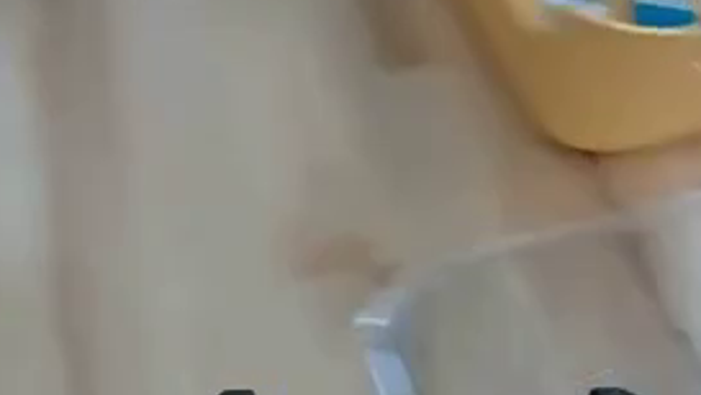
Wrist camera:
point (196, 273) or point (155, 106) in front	Point (196, 273).
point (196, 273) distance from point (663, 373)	17.2 centimetres.
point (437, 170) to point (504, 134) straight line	3.5 centimetres.
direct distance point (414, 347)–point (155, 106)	15.3 centimetres.
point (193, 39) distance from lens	38.2 centimetres.
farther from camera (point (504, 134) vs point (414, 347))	Point (504, 134).
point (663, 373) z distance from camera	28.8 centimetres.
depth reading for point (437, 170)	34.1 centimetres.
